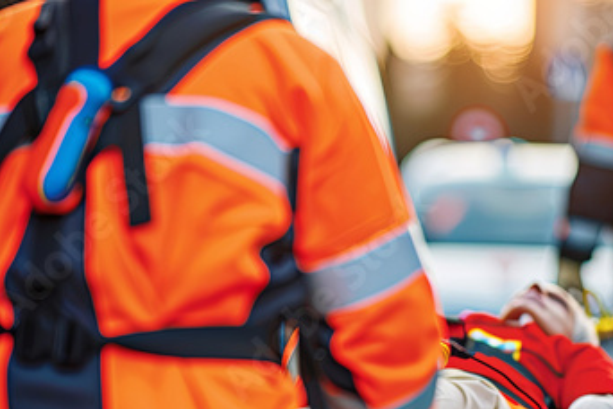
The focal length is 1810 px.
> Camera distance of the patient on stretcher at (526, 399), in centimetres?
376.5 cm
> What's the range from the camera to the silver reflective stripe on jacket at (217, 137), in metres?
2.296 m
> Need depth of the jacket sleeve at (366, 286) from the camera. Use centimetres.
235.8 cm
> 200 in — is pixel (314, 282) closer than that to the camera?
Yes
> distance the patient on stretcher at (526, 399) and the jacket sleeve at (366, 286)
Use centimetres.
146.5 cm
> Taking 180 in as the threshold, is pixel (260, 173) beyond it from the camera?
No
